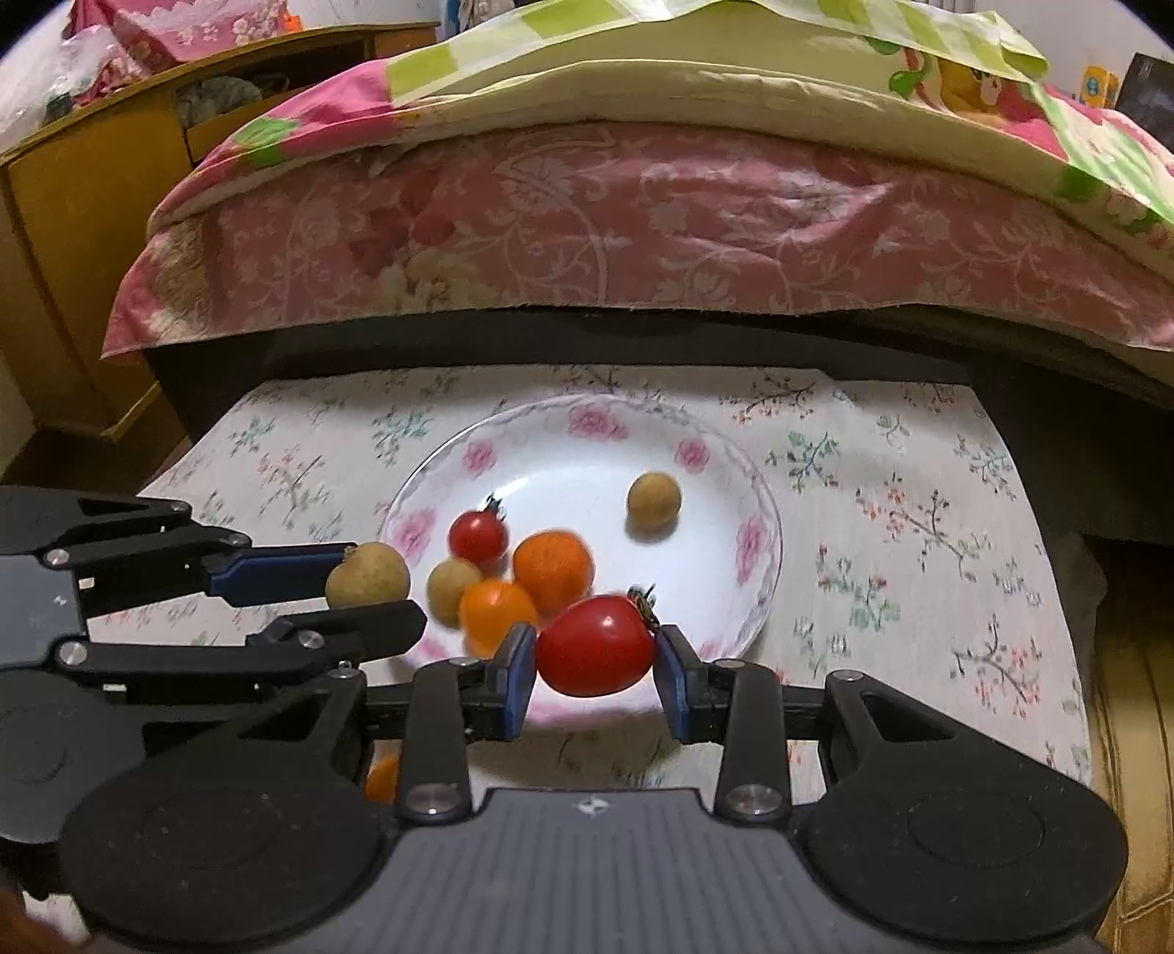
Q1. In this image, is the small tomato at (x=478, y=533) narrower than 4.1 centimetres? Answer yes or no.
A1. Yes

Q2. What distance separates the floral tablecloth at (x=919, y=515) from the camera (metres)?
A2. 0.254

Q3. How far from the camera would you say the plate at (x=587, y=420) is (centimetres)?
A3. 28.8

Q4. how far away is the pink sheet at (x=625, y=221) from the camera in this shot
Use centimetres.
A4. 27.8

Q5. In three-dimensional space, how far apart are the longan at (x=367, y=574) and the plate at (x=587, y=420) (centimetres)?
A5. 16.2

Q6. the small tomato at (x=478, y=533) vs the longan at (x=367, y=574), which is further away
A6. small tomato

